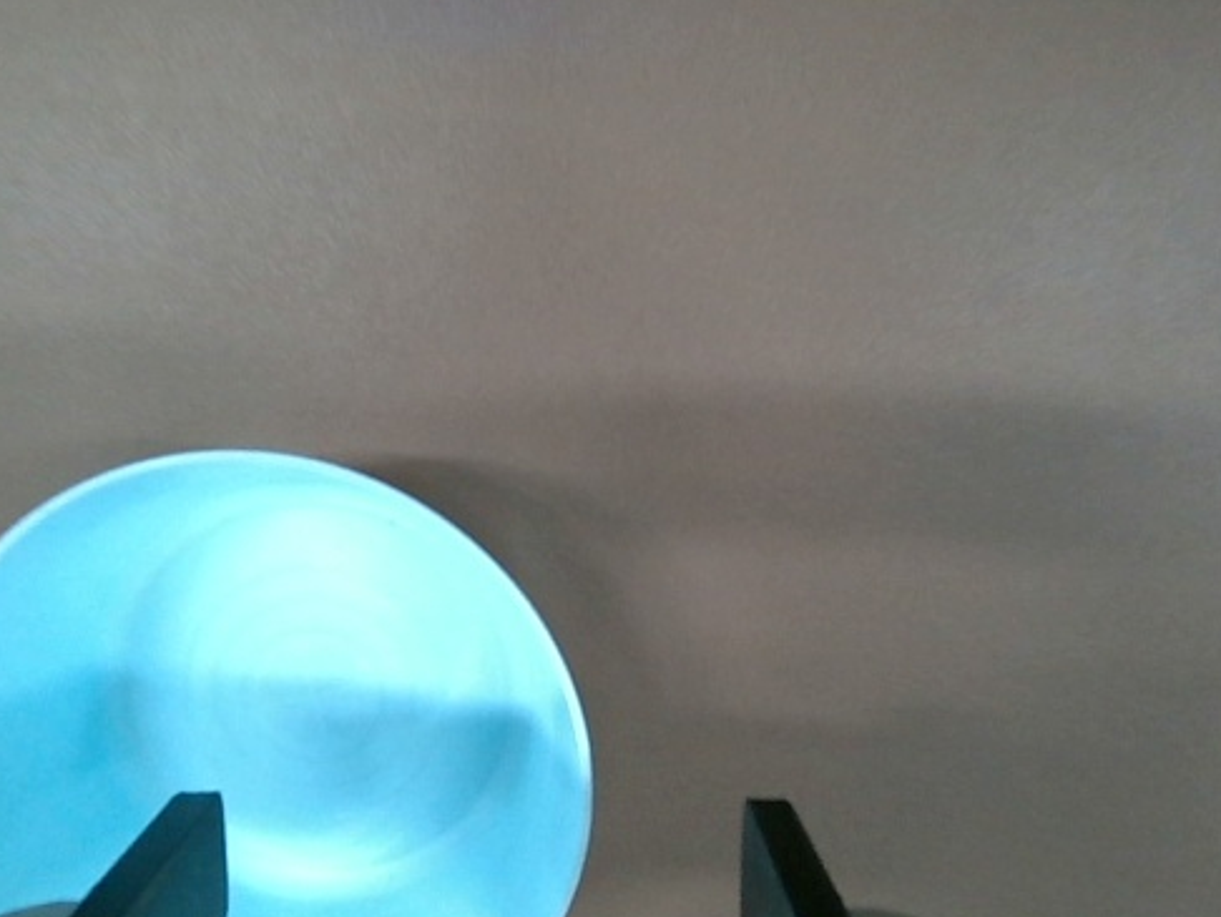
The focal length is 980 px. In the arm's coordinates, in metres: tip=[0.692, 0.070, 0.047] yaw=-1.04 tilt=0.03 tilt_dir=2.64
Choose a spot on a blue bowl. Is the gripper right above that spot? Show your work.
Blue bowl: pixel (252, 626)
Where the gripper would land: (508, 730)
Gap right in the picture: about -0.055 m
Gap up in the picture: about 0.022 m
Picture right, in the arm's axes = (cos(yaw), sin(yaw)) = (cos(-1.04), sin(-1.04)) = (0.506, -0.862)
Picture up, in the arm's axes = (-sin(yaw), cos(yaw)) = (0.862, 0.506)
Move = gap right * picture right + gap up * picture up = -0.055 * (0.506, -0.862) + 0.022 * (0.862, 0.506) = (-0.009, 0.059) m
New position = tip + move = (0.692, 0.070) + (-0.009, 0.059) = (0.683, 0.129) m
Distance to move = sqrt((-0.009)^2 + 0.059^2) = 0.060 m
Lined up (within 0.02 m)? 0.060 >= 0.02, so no
